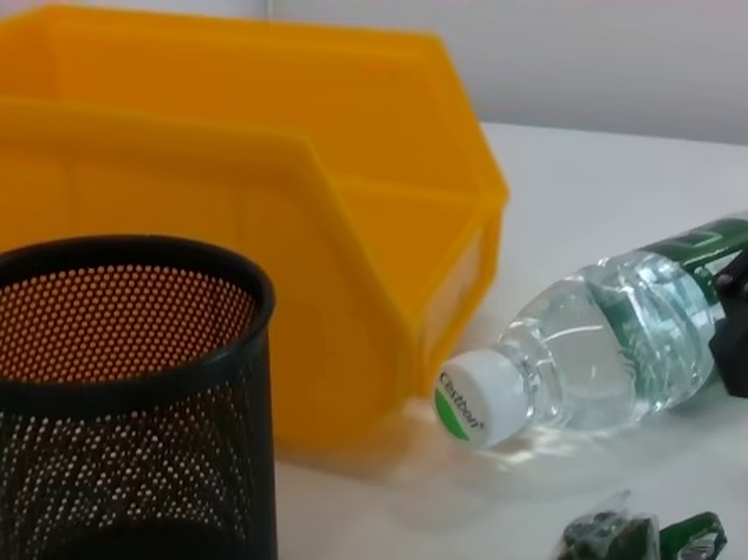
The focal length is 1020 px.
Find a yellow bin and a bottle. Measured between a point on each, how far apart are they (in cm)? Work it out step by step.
Yellow bin: pixel (317, 183), depth ≈ 29.8 cm
Bottle: pixel (607, 351), depth ≈ 35.6 cm
Difference across the image ≈ 10.9 cm
Depth difference = 35.6 - 29.8 = 5.8 cm
Straight-line distance = √(difference across the image² + depth difference²) = √(10.9² + 5.8²) = 12.3 cm
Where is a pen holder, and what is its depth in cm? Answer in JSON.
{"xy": [64, 423], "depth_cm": 21.5}
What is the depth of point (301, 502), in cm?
34.9
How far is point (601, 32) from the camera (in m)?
0.726
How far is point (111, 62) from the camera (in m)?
0.458
